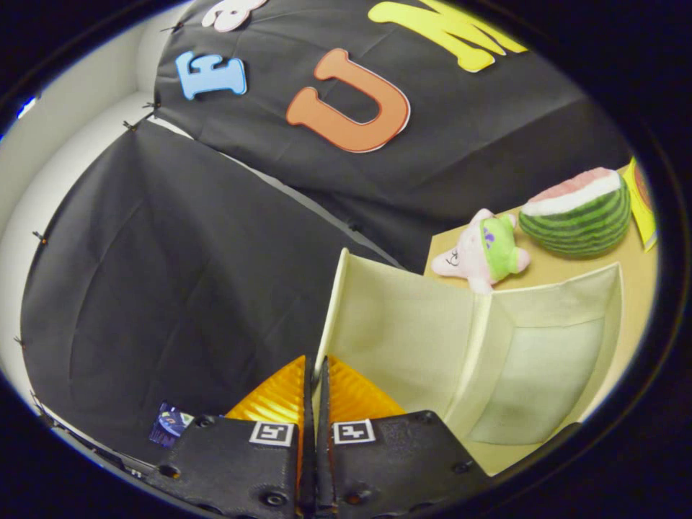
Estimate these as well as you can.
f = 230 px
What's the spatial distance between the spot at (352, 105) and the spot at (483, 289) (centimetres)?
Around 60.1 cm.
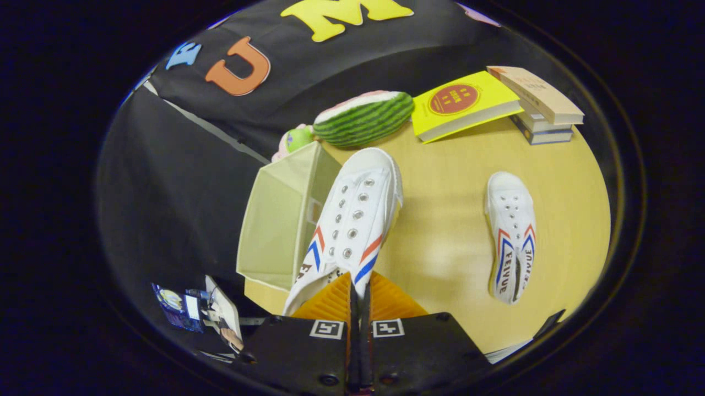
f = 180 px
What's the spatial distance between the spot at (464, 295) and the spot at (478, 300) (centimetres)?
Around 3.2 cm.
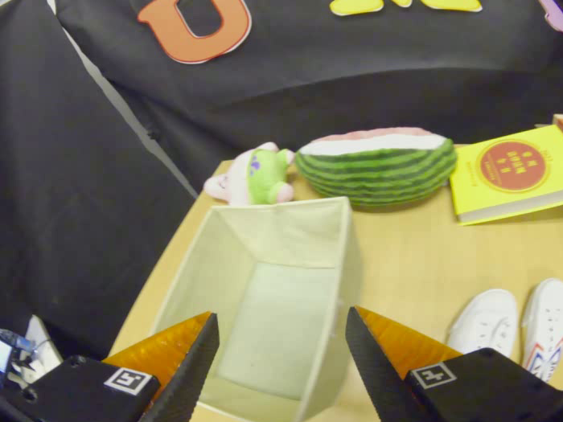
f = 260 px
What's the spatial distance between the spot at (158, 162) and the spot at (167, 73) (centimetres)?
Around 40.3 cm.
